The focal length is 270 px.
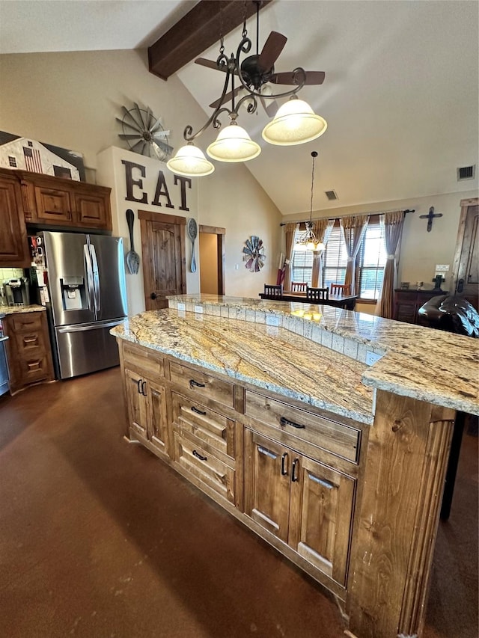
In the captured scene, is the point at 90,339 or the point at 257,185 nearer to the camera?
the point at 90,339

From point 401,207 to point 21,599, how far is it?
6951 mm

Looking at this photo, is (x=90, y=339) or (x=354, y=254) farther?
(x=354, y=254)

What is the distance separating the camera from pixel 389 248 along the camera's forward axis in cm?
559

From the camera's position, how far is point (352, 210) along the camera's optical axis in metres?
6.04

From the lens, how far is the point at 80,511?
5.12 ft

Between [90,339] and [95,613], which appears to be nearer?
[95,613]

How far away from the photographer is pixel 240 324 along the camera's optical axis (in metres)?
2.09

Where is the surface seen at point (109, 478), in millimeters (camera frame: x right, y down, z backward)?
(-864, 1061, -1799)

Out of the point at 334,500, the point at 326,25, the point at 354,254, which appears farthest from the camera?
the point at 354,254

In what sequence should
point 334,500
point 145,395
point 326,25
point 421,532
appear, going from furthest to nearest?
point 326,25
point 145,395
point 334,500
point 421,532

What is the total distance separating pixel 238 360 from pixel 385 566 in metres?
0.90

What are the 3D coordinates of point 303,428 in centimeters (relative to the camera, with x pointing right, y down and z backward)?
(25, 43, -106)

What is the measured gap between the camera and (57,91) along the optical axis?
10.8 feet

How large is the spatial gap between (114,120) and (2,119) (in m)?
1.31

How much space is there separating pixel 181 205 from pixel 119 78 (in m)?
1.77

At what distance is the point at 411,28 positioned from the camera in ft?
10.2

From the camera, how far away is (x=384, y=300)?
569 cm

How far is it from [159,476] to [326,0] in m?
5.02

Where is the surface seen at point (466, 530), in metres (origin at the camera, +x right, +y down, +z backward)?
(1.23, 1.14, -1.46)

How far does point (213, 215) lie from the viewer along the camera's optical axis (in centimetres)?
543

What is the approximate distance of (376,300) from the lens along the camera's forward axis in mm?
5879

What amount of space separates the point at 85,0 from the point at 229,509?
14.1 ft
